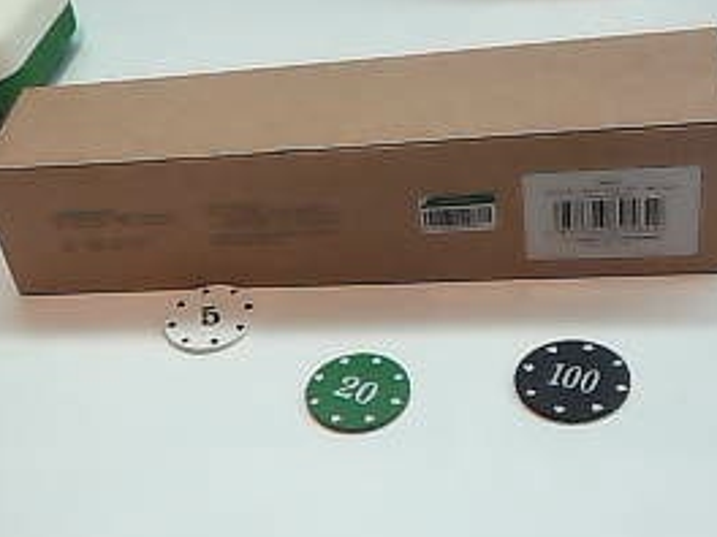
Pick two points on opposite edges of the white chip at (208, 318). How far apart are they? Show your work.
Physical span ~ 3.6 cm
Endpoints: (167, 318), (251, 318)
Span in the image = 251 - 167 = 84 px
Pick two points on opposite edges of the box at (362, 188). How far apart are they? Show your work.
Physical span ~ 8.9 cm
Endpoints: (355, 61), (367, 280)
Span in the image = sqrt((367 - 355)**2 + (280 - 61)**2) = 219 px
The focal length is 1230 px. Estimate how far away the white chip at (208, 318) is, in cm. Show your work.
Depth = focal length * physical span / span in the image = 1230 * 3.6 / 84 = 52.7 cm
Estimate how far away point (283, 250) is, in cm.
49.9
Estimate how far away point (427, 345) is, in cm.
46.8
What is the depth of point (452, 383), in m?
0.451
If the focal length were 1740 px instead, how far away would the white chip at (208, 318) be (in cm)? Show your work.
Depth = focal length * physical span / span in the image = 1740 * 3.6 / 84 = 74.6 cm
